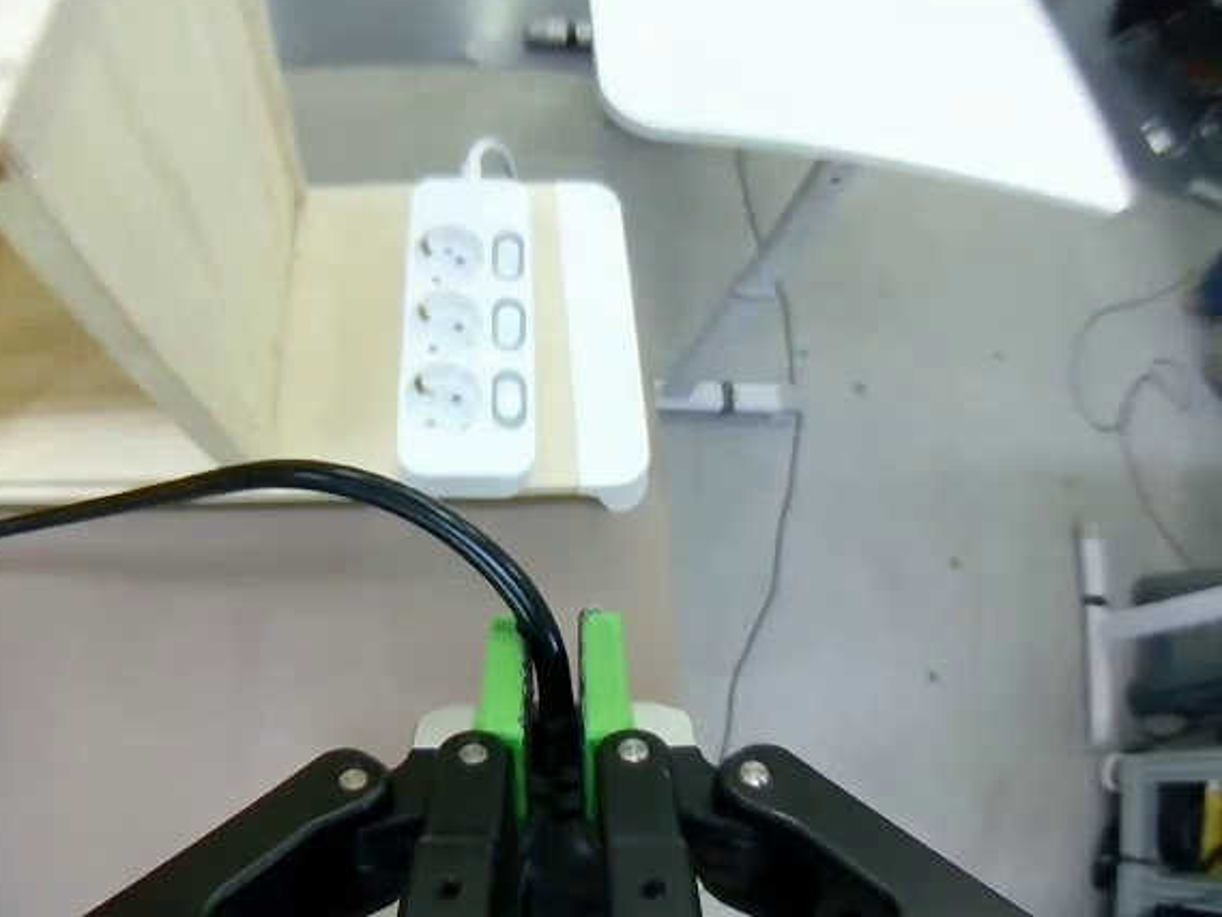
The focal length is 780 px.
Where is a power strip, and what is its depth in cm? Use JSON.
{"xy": [464, 394], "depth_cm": 38.6}
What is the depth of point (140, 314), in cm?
21.9
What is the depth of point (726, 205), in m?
1.646
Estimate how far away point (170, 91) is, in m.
0.227
